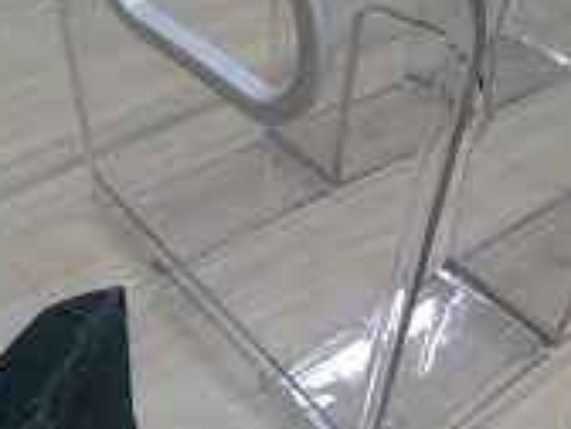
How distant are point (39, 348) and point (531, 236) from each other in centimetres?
22.8

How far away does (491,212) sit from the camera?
284mm

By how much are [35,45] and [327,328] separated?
218mm

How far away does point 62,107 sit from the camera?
1.073 ft

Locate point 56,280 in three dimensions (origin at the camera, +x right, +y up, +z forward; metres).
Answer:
(-0.078, -0.023, 0.250)

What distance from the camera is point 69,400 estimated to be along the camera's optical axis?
0.244ft

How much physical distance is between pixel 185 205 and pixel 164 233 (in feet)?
0.05

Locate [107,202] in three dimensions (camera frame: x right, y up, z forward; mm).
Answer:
(-67, 4, 280)

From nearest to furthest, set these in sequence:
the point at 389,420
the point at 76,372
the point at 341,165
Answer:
the point at 76,372 < the point at 389,420 < the point at 341,165

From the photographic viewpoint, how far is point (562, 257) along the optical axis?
10.52 inches

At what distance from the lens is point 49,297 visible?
24.4 cm

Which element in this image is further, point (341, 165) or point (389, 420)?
point (341, 165)

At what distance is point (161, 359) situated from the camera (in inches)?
8.94

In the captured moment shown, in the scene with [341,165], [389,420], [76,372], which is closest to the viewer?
[76,372]

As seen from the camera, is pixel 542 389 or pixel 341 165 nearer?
pixel 542 389

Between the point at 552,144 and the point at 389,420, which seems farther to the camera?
the point at 552,144

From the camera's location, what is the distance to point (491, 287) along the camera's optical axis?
10.02 inches

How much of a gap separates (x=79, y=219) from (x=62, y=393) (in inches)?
8.20

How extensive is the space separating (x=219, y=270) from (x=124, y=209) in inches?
1.89

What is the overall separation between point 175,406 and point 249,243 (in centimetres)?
7.3

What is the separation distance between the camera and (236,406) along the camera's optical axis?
0.705 ft

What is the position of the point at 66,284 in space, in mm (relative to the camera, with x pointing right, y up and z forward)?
(-74, -24, 250)

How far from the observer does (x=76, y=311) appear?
0.296 feet
